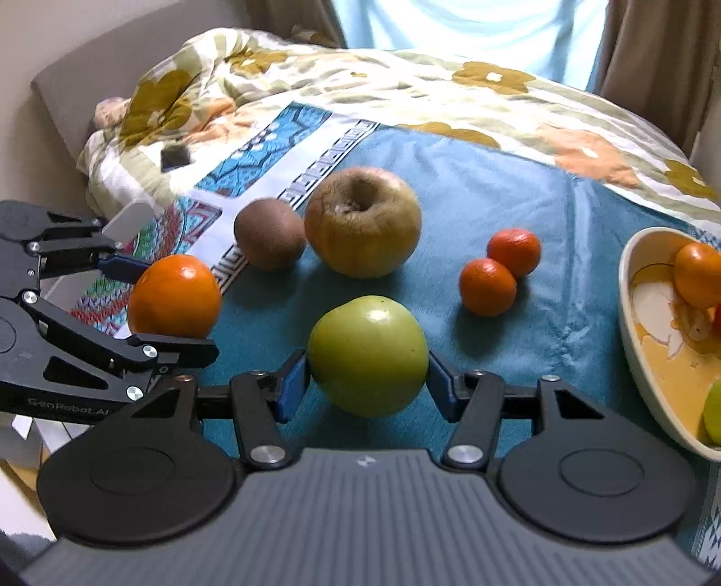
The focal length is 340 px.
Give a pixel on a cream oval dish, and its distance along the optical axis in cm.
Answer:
[644, 333], 17.9 cm

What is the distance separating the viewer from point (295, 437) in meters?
0.166

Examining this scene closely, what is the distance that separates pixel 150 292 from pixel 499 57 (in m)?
1.604

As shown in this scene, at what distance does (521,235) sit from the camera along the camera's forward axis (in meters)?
0.208

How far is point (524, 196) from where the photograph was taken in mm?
278

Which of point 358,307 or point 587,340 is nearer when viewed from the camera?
point 358,307

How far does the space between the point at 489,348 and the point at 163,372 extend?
179 millimetres

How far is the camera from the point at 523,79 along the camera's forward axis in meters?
0.898

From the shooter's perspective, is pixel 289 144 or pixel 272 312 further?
pixel 289 144

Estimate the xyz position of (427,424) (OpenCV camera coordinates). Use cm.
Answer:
(3.4, 7.9, 16.7)

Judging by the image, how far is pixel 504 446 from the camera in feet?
0.497

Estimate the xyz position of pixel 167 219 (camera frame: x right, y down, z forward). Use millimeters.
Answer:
(-191, -57, 283)

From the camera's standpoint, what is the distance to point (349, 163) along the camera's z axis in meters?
0.319

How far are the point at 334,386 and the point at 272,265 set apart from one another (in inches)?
4.87

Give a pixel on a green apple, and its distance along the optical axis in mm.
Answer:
[367, 354], 116 mm

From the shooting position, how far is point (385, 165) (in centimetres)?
31.5

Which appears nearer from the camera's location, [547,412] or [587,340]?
[547,412]

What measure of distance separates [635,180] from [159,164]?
1.195 m

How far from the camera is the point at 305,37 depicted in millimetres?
1342

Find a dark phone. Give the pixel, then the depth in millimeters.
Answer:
[175, 157], 741 millimeters
